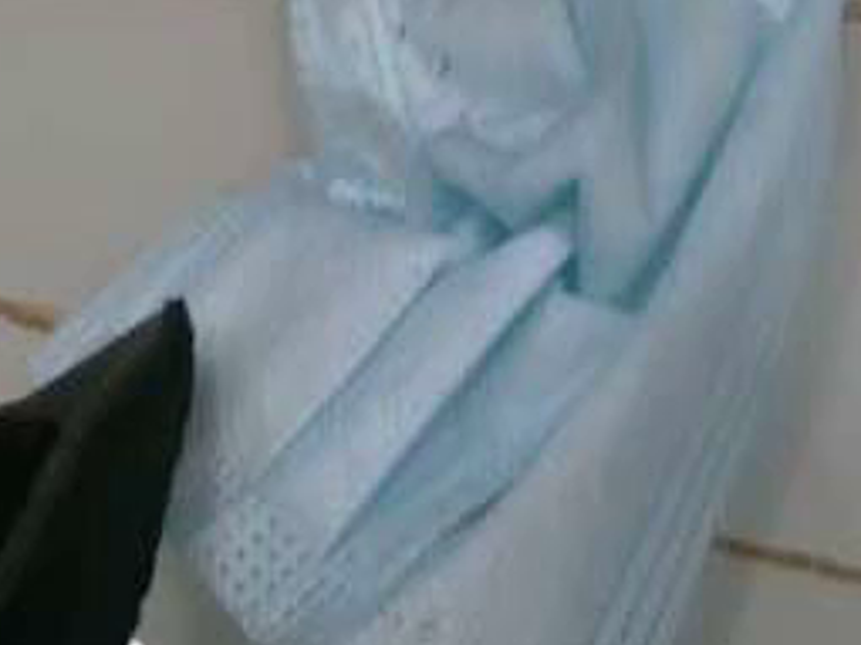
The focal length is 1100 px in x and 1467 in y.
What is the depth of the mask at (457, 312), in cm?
14.6
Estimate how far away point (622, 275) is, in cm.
14.1
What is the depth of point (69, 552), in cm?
9.6
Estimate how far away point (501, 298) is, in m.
0.136
